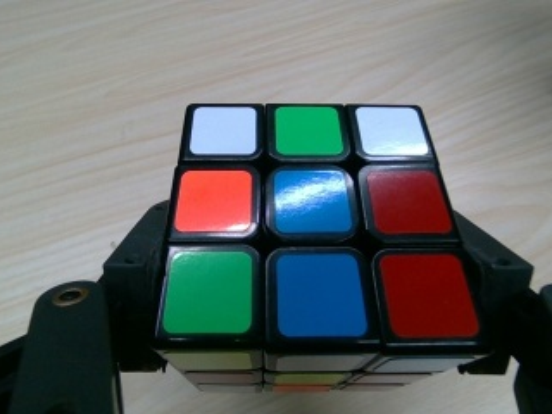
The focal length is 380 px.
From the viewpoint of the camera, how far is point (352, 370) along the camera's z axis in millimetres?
74

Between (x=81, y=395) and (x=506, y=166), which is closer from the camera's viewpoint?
(x=81, y=395)

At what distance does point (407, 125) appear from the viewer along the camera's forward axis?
8.7cm

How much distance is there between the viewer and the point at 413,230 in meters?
0.072

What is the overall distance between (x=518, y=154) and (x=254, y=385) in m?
0.200

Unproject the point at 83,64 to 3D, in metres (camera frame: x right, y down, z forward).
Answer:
(-0.141, -0.104, 0.269)

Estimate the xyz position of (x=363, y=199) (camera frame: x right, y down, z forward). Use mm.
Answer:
(17, -2, 75)

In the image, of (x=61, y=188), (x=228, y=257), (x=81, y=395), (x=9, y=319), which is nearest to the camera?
(x=81, y=395)

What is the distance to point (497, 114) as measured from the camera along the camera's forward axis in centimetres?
23.1

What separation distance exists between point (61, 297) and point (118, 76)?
23.3 cm

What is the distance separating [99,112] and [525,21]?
31.7 cm

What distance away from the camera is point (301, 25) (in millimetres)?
290

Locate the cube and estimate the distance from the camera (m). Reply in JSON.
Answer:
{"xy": [319, 214], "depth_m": 0.073}

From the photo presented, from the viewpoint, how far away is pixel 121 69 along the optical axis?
26.5cm

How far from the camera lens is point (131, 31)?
0.291m

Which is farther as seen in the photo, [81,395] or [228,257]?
[228,257]

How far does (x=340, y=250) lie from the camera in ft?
0.229
